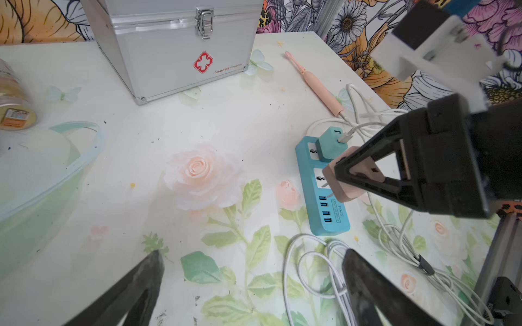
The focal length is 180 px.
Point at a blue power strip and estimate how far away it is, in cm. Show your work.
Position in the image: (329, 221)
Edge pixels: (304, 137), (332, 235)
Size in the image = √((332 - 304)² + (235 - 137)²) = 102 px
True size ≈ 16.2 cm
Distance = focal length × true size / size in the image = 180 × 16.2 / 102 = 28.6 cm
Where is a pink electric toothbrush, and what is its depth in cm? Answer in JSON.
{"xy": [312, 80], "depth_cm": 47.6}
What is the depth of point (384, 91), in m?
0.599
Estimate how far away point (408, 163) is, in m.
0.127
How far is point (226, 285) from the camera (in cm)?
22.6
